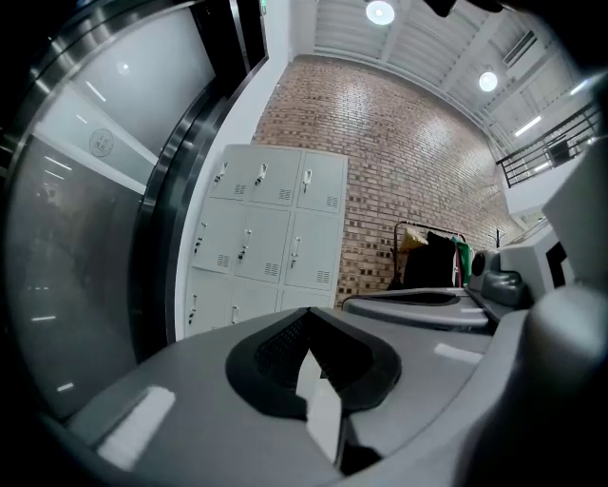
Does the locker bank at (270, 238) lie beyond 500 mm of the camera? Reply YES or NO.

YES

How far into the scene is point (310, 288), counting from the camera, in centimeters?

77.0 cm

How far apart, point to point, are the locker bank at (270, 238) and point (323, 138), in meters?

1.330 m

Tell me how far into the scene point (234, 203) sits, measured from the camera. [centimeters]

81.4 cm

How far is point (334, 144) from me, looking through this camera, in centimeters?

137.7 cm

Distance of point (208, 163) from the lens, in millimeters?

780 mm

